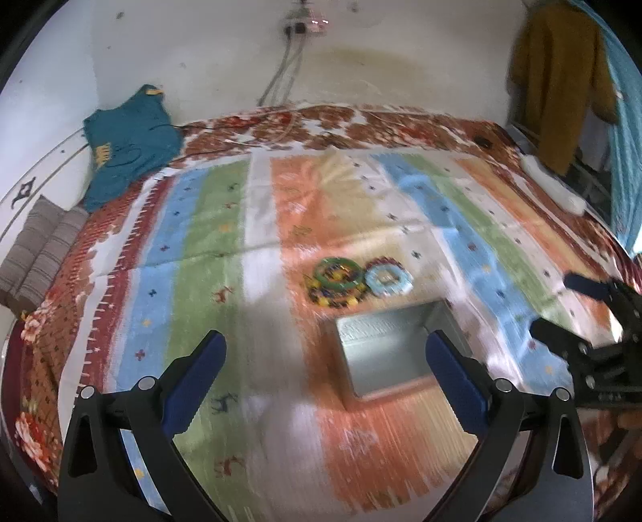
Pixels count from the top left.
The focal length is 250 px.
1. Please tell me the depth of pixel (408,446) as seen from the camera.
approx. 20.3 centimeters
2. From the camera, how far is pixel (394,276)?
approx. 38.1 centimeters
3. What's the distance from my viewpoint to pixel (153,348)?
approx. 26.8 centimeters
